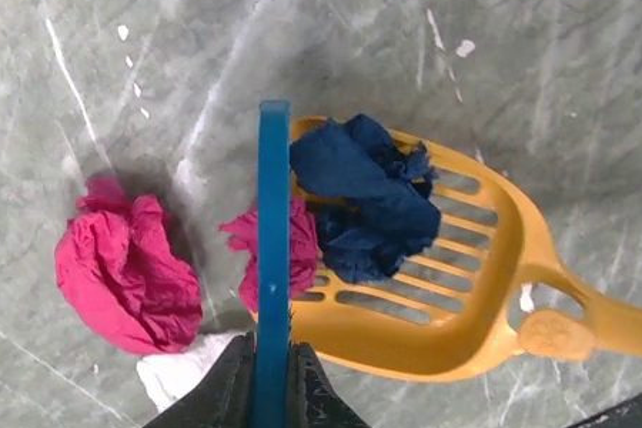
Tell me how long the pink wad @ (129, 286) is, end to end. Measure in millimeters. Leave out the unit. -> 66
